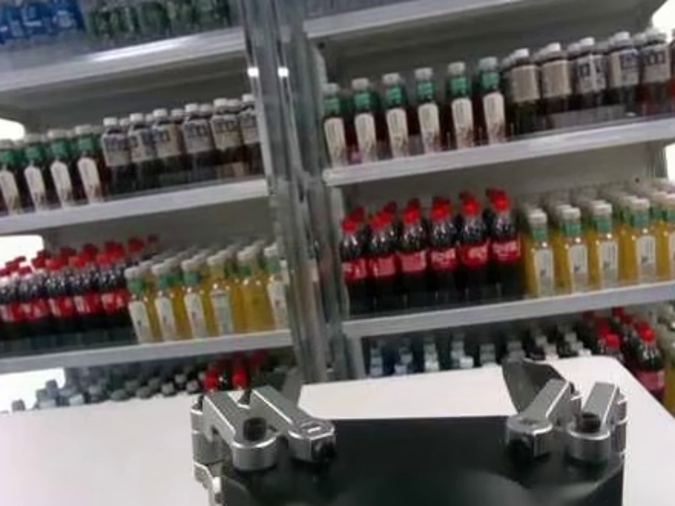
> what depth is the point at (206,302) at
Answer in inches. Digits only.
50.3
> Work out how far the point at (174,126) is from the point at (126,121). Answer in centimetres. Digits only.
12.9
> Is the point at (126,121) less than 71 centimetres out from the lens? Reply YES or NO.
NO
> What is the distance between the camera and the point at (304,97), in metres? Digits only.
1.132
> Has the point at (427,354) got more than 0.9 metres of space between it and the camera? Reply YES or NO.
YES
